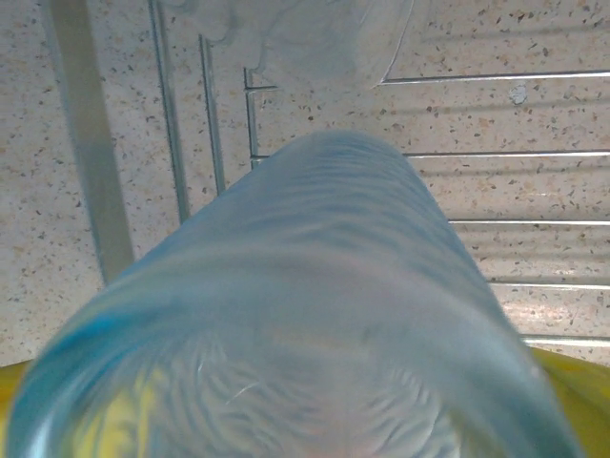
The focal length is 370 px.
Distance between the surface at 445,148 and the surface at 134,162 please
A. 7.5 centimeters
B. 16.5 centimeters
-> B
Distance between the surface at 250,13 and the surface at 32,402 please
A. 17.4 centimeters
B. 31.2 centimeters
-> A
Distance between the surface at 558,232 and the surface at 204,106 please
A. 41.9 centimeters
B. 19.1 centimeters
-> B
